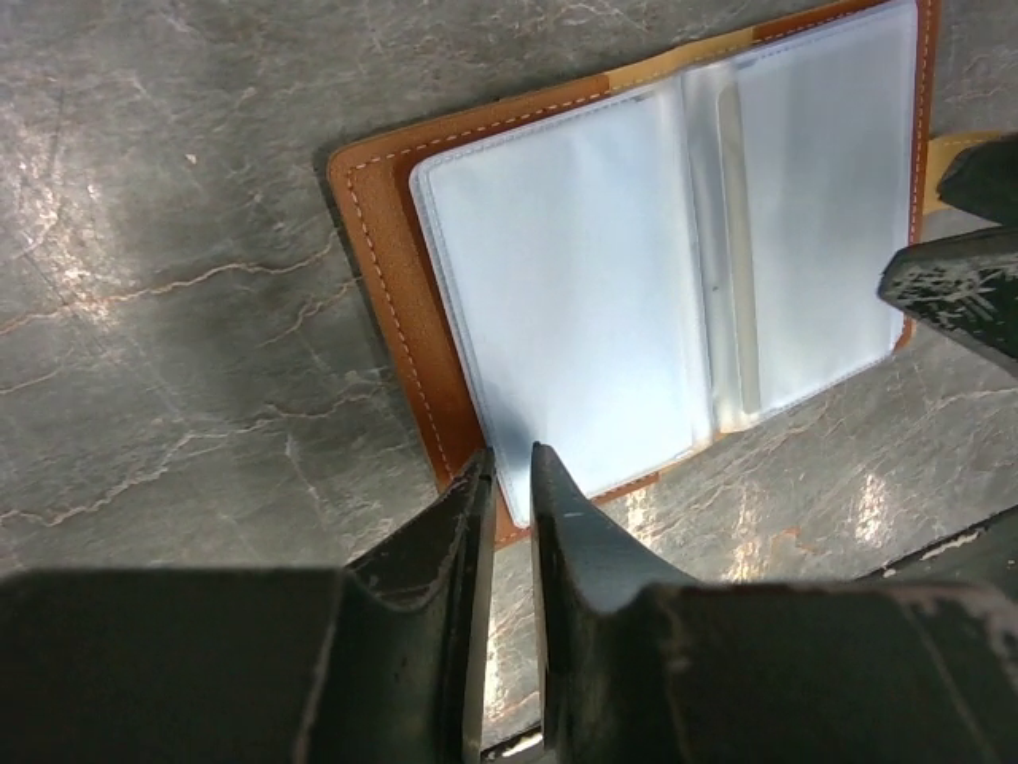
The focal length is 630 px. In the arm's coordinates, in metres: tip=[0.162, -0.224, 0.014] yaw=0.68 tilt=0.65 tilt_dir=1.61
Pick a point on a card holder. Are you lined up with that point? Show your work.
Card holder: at (659, 255)
Spot straight below the gripper: (505, 460)
Offset right in the image ≈ 0.040 m
Offset up in the image ≈ 0.048 m
Image right, in the arm's axes = (cos(yaw), sin(yaw)) = (cos(0.68), sin(0.68)) = (0.778, 0.629)
Image up, in the arm's axes = (-sin(yaw), cos(yaw)) = (-0.629, 0.778)
Move = offset right · image right + offset up · image up = 0.040 · (0.778, 0.629) + 0.048 · (-0.629, 0.778) = (0.001, 0.063) m
Target = tip + move = (0.162, -0.224) + (0.001, 0.063) = (0.163, -0.161) m
Length of the move = √(0.001² + 0.063²) = 0.063 m
Lined up (within 0.02 m)? 0.063 ≥ 0.02, so no
